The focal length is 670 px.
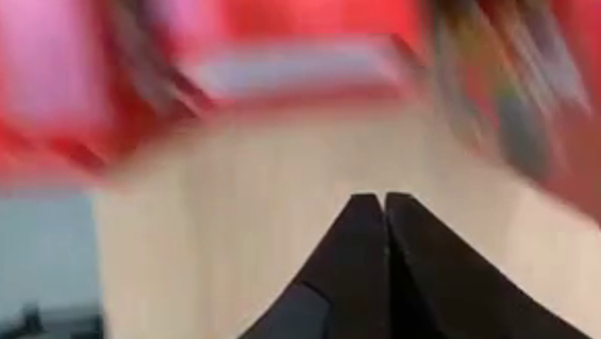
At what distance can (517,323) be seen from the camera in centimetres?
6.6

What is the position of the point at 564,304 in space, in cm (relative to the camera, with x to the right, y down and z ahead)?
(12.4, 6.3, 32.0)

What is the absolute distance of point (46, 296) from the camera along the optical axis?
1296 millimetres

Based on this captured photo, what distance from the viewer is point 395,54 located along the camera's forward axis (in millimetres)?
92

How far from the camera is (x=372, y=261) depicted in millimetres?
82

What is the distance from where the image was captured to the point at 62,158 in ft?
0.304

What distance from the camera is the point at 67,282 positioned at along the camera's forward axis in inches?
50.58

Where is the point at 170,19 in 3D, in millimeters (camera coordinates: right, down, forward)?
(-17, -20, 87)

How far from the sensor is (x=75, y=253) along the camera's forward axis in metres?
1.271

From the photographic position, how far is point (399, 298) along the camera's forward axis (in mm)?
84

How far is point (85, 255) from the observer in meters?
1.269
